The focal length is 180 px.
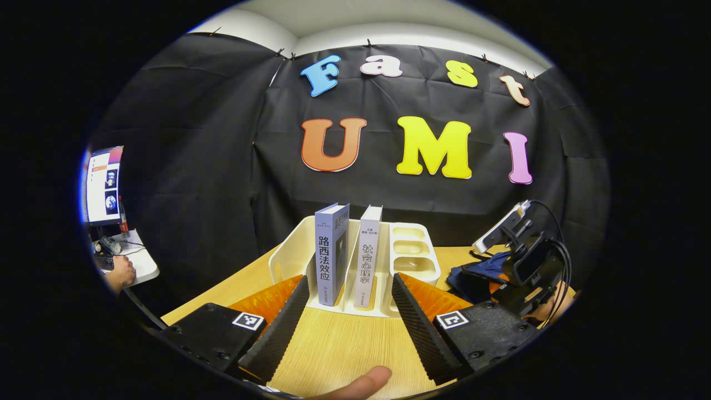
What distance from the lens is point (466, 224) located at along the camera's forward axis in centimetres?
66.0

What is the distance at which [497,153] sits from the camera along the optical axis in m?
0.569

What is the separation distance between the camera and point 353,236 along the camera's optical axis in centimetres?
46.5

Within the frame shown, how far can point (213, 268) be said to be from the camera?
22.28 inches

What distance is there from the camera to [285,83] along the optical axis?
704 mm

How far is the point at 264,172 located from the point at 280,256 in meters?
0.612

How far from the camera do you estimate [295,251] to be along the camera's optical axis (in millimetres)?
405

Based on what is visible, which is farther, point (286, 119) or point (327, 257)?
point (286, 119)

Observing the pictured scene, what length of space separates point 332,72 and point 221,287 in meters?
1.121

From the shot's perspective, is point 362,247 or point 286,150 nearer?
point 362,247

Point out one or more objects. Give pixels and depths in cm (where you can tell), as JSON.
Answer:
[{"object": "paler book", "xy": [369, 253], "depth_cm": 29.1}, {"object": "blue-grey book", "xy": [330, 255], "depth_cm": 29.4}, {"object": "schoolbag", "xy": [475, 275]}, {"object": "table", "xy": [344, 344]}, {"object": "cream bookshelf", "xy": [413, 261], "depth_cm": 32.1}]

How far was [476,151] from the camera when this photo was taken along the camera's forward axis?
0.606 meters

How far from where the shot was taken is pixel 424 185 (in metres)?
0.679

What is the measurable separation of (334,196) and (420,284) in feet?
2.126

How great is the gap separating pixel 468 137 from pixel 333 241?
73.7 centimetres

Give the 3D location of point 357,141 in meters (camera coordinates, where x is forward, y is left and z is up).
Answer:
(0.701, -0.016, 0.289)

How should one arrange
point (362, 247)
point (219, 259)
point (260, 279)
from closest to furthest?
point (362, 247) → point (260, 279) → point (219, 259)

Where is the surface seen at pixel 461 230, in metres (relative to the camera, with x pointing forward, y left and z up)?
(0.671, -0.477, -0.144)
